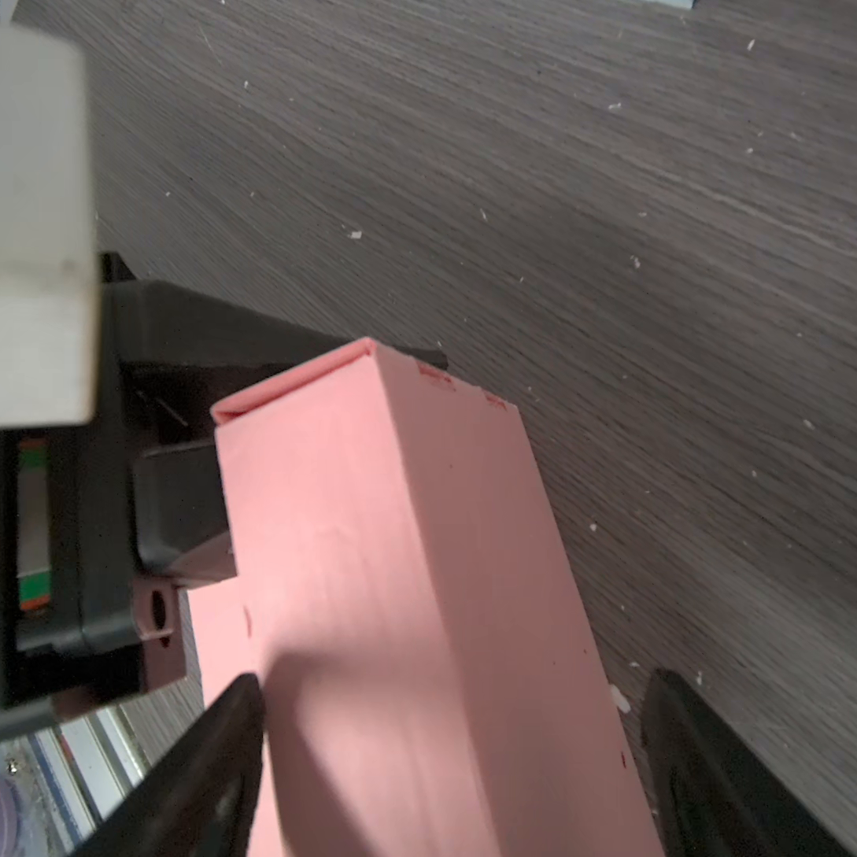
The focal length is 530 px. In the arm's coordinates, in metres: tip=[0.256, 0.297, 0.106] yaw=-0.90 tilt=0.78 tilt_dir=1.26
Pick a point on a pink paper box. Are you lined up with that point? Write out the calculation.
Pink paper box: pixel (400, 613)
Where the gripper would land, going straight down: (452, 697)
Gap right in the picture ≈ -0.003 m
Gap up in the picture ≈ 0.015 m
Picture right, in the arm's axes = (cos(yaw), sin(yaw)) = (cos(-0.90), sin(-0.90)) = (0.622, -0.783)
Picture up, in the arm's axes = (-sin(yaw), cos(yaw)) = (0.783, 0.622)
Move = gap right × picture right + gap up × picture up = -0.003 × (0.622, -0.783) + 0.015 × (0.783, 0.622) = (0.010, 0.012) m
Goal = tip + move = (0.256, 0.297) + (0.010, 0.012) = (0.266, 0.309) m
Distance to move = √(0.010² + 0.012²) = 0.016 m
Lined up (within 0.02 m)? 0.016 < 0.02, so yes
